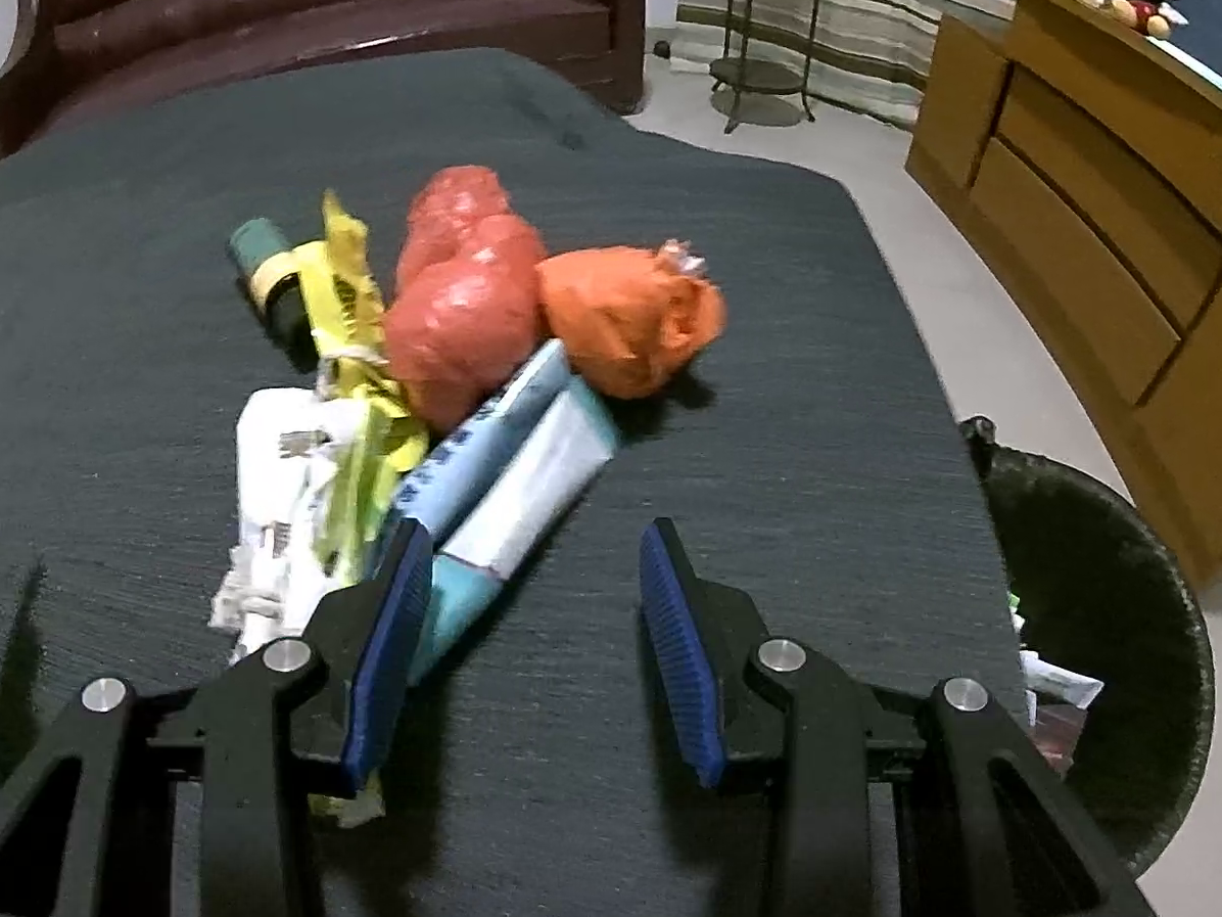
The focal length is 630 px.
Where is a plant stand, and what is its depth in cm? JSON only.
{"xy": [757, 76], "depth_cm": 156.6}
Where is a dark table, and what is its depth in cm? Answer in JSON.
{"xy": [28, 335], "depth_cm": 20.9}
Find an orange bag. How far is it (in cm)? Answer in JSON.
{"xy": [625, 320], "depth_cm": 15.1}
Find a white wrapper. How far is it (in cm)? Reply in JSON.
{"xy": [283, 478], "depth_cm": 13.8}
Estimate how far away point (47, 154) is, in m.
0.39
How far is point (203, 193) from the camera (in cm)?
28.3
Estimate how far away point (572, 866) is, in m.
0.09
